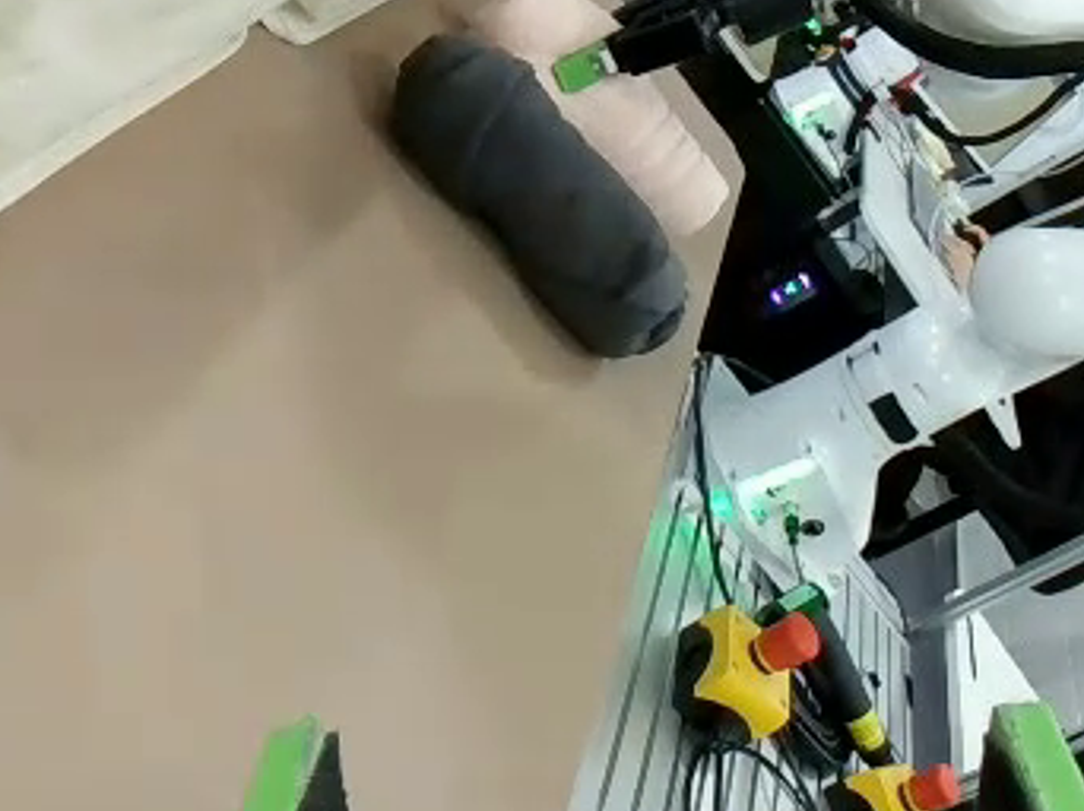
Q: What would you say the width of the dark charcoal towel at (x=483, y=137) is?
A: 2.8 inches
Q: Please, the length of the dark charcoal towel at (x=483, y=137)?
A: 8.4 inches
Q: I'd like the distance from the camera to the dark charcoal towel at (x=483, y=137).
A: 23.0 inches
